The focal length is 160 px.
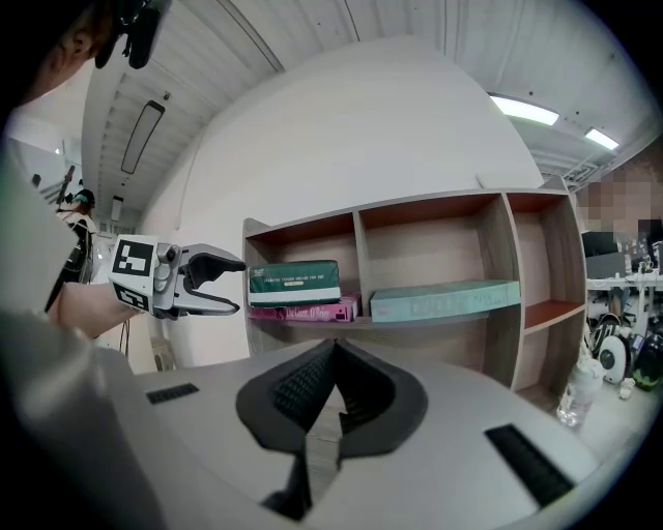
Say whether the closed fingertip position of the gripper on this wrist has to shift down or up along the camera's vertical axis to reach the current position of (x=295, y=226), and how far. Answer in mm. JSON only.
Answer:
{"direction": "up", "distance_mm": 140}

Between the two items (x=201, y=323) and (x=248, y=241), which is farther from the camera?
(x=201, y=323)

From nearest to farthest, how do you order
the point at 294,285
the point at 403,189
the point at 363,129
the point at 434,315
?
the point at 434,315
the point at 294,285
the point at 403,189
the point at 363,129

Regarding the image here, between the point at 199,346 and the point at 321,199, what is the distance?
1.024 m

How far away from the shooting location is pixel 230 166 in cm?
69.6

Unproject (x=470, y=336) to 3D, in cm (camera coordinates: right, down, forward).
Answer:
(35.4, 19.2, 30.7)

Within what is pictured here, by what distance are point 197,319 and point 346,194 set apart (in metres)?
0.987

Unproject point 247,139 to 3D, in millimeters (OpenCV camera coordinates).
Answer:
(-494, -702, 682)

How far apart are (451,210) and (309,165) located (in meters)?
0.477

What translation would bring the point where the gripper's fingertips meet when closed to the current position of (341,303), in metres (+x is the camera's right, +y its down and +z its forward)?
(0.019, 0.019, 0.162)

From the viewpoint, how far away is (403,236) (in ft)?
1.268

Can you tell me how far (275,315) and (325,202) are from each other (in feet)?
1.171

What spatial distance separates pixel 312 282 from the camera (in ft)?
0.857

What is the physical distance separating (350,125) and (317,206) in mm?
351

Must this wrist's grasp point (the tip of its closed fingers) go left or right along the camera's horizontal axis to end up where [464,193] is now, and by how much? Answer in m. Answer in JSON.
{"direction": "right", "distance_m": 0.256}

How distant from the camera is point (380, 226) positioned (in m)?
0.394

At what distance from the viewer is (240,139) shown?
70.8cm

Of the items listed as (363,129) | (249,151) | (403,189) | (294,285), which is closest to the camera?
(294,285)

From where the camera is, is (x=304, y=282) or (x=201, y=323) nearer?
(x=304, y=282)

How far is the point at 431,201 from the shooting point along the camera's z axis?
268 mm

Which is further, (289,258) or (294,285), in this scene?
(289,258)

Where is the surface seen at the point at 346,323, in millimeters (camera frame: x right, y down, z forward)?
(21, 105, 261)

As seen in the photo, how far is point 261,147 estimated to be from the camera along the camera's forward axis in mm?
621

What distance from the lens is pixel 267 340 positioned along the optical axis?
42.4 centimetres

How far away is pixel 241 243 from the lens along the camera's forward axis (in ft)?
1.914

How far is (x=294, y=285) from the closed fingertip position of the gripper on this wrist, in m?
0.164

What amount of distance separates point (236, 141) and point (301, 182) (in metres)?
0.699
